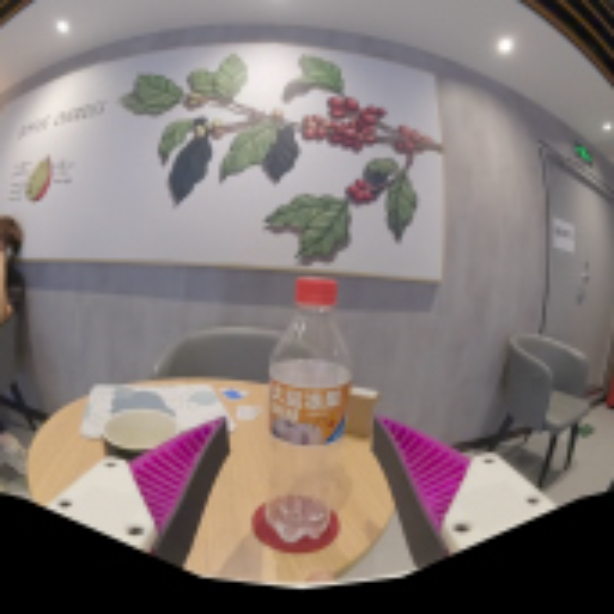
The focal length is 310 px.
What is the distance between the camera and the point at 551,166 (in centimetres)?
152.3

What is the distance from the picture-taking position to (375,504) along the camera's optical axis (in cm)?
30.4

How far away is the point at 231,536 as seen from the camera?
0.237 m

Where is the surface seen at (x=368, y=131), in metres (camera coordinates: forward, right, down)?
(1.320, 0.296, -0.843)

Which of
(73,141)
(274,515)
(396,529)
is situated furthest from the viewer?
(73,141)

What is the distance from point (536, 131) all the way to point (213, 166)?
2.155 m

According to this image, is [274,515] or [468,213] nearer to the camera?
[274,515]

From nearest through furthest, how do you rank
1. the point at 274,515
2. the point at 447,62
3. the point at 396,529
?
the point at 274,515
the point at 396,529
the point at 447,62

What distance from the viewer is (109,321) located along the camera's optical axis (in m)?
1.345

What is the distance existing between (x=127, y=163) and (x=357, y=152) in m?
1.103

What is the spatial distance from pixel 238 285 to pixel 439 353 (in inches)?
42.52

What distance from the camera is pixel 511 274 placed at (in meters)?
1.559

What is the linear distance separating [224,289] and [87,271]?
2.435 ft

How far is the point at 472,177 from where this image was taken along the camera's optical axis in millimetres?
1452

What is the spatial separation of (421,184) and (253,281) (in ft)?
3.081

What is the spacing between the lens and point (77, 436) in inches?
13.34

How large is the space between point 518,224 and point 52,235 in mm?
2644

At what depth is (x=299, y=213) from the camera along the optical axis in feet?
4.396

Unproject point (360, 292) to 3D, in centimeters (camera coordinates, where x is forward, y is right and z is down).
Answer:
(144.7, 25.0, -6.7)

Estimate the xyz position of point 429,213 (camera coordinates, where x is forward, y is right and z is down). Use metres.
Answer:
(1.407, 0.597, -0.454)

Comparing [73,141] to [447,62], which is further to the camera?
[447,62]

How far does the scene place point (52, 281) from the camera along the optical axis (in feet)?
4.171

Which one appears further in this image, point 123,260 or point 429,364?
point 429,364
